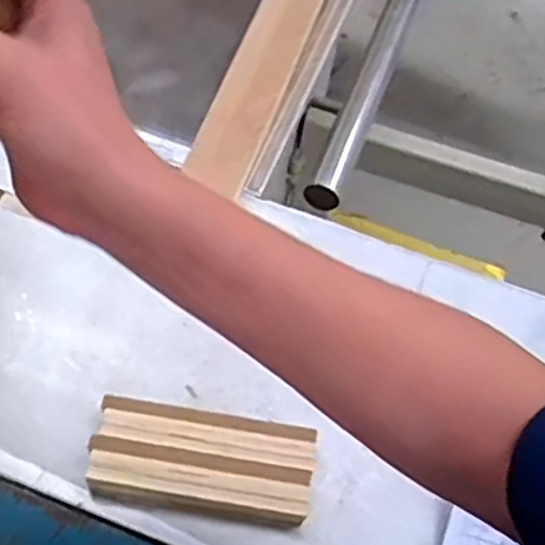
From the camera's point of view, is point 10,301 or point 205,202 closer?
point 205,202

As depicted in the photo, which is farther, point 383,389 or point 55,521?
point 55,521

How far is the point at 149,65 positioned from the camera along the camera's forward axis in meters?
0.929

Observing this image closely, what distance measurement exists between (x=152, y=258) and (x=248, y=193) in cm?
47.5

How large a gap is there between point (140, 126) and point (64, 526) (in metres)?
0.429

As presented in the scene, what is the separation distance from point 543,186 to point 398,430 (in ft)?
2.885

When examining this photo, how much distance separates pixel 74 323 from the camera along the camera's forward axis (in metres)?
0.705

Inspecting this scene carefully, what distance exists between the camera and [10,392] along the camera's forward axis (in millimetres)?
667

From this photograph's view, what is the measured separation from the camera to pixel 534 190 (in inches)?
45.24

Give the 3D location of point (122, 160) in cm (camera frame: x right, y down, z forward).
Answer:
(-6.2, -4.7, 31.0)

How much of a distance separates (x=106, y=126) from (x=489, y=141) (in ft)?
5.812

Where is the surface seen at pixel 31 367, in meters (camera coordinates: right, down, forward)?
(-0.224, 0.088, 0.680)

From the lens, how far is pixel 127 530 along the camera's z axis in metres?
0.612

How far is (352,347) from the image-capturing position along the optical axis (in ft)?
1.133

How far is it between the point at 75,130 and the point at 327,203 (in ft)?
1.909

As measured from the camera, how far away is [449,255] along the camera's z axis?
1728 mm

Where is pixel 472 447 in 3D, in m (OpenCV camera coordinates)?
(0.094, 0.083, 0.351)

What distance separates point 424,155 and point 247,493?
2.413 ft

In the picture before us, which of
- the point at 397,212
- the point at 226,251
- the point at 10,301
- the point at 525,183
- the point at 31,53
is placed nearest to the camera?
the point at 31,53

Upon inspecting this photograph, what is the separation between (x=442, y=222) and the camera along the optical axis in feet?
5.595

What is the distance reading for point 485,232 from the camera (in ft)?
5.529

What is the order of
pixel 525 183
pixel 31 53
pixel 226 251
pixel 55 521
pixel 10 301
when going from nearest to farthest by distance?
pixel 31 53
pixel 226 251
pixel 55 521
pixel 10 301
pixel 525 183

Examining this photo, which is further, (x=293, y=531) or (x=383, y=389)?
(x=293, y=531)
